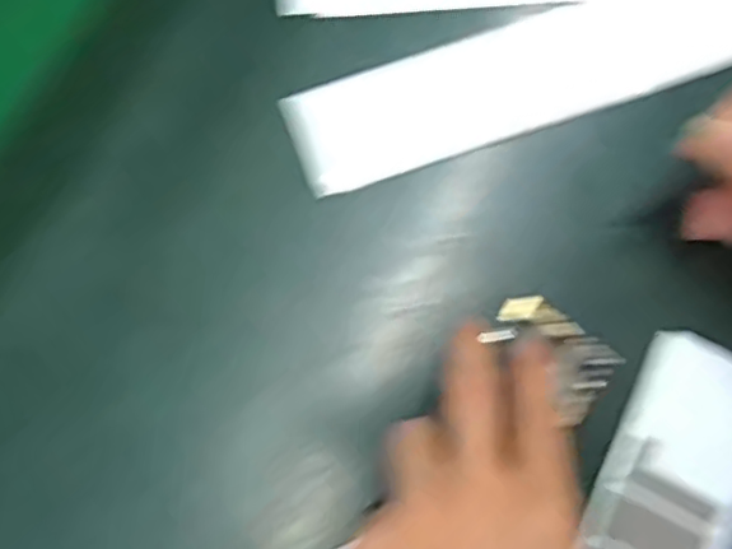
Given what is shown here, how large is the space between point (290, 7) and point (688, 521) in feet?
0.888

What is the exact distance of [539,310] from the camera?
327mm

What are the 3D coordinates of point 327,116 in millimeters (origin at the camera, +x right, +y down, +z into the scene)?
(-17, -69, 341)

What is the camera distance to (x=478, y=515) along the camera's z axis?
252mm

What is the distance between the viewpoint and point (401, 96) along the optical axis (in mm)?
348

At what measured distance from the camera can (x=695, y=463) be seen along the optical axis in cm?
31.7

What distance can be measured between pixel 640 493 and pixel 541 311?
3.07 inches

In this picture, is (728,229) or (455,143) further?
(455,143)

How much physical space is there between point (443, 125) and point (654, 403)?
0.144 meters

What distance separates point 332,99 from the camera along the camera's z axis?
0.344 meters

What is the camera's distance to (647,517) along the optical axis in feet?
1.034

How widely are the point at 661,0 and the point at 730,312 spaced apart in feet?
0.482

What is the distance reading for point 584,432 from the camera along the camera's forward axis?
1.052 feet

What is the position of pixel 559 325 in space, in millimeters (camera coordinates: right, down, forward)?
(78, 20, 326)

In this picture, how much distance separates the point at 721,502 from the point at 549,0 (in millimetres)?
223

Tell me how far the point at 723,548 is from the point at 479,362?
0.119 meters

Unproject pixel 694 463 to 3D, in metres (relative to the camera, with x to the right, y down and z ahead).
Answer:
(0.127, 0.072, 0.317)

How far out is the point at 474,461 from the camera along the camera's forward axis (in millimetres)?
263

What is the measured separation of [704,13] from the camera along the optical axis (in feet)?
1.194
